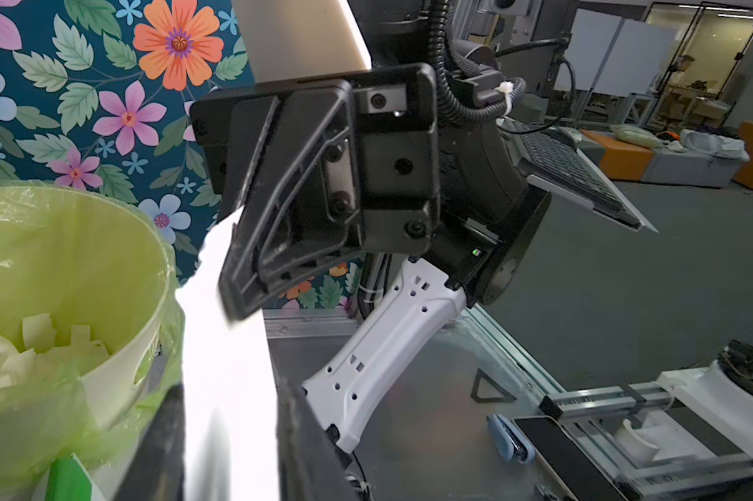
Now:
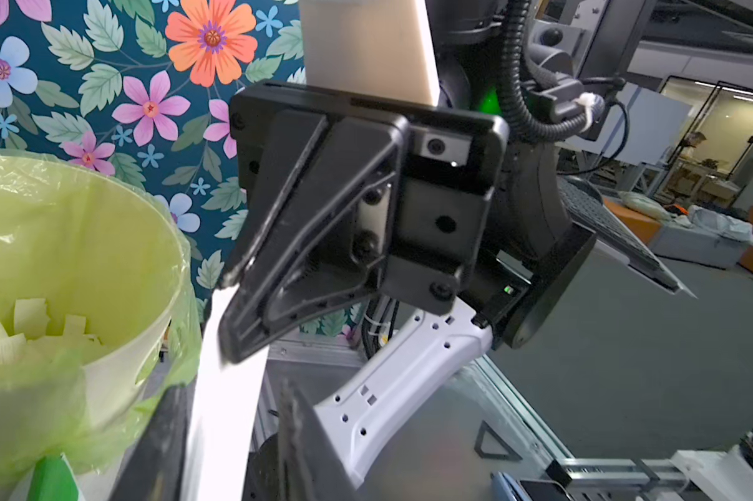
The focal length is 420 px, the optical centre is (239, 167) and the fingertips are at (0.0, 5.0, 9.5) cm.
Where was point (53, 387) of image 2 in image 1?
[56, 399]
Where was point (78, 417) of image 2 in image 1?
[84, 421]
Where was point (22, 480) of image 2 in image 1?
[40, 481]
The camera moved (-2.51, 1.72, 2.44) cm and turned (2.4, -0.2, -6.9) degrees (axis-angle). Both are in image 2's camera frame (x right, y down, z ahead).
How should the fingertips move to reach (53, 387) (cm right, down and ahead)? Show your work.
Same point in image 1: (56, 399)
Lens distortion: small, but non-square pixels can throw off triangulation
Depth by eye ≈ 21.1 cm
Right of the camera ≈ -9.3 cm
Down from the camera ≈ 10.4 cm
From the fingertips = (right, down, depth) − fingertips = (-9.3, 10.4, 21.1) − (0.0, 5.0, 9.5) = (-9.3, 5.4, 11.6) cm
If I closed now, would that point be between the fingertips? no
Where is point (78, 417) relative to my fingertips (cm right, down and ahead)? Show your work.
Same point in image 1: (84, 421)
Lens distortion: small
Without the rotation = (84, 421) rotated by (-2.4, 0.2, 6.9) degrees = (51, 424)
Shift in x = 51 − 78 = -27 px
Pixels from centre = 51 − 239 = -188 px
Depth = (focal length × move right − pixels from centre × move ahead) ÷ shift = (420 × (-2.51) − (-188) × 2.44) ÷ (-27) = (-1054.2 − (-458.72)) ÷ (-27) = -595.48 ÷ (-27) = 22.1 cm
Right of the camera ≈ -8.5 cm
Down from the camera ≈ 12.3 cm
From the fingertips = (right, down, depth) − fingertips = (-8.5, 12.3, 22.1) − (0.0, 5.0, 9.5) = (-8.5, 7.3, 12.6) cm
If I closed now, would that point be between the fingertips? no
